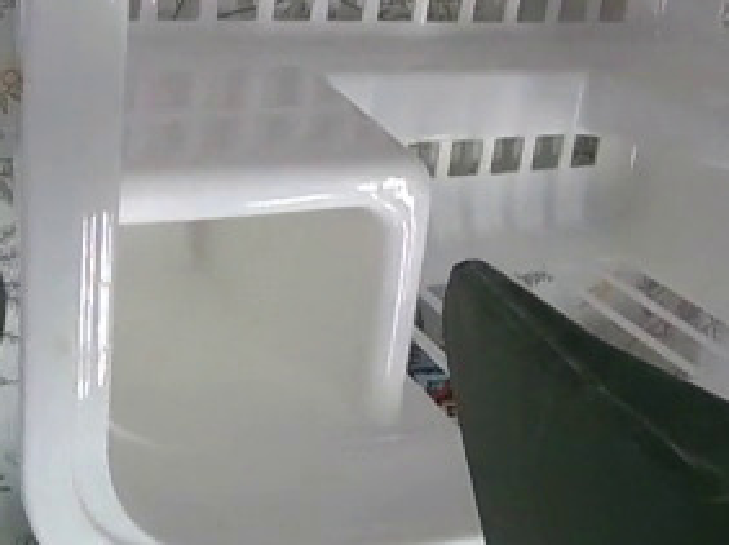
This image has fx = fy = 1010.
Query: Estimate the camera's range to the spot at pixel (629, 303).
Result: 15.2 in.
Query: The spot at pixel (102, 60) is how far from the camera?
Result: 6.3 in.
Query: Is it more than 5 in from the camera to the spot at pixel (228, 368)?
Result: Yes.
Query: What's the distance from my viewpoint to the spot at pixel (311, 45)?
Result: 12.6 in.
Query: Which one is more distant from the lens: the spot at pixel (598, 215) or the spot at pixel (164, 476)?
Result: The spot at pixel (598, 215).
Query: the depth at the spot at pixel (513, 342)?
Result: 4.6 in.
Query: I want to know how far the spot at pixel (598, 215) is from the spot at pixel (164, 476).
Result: 10.9 in.
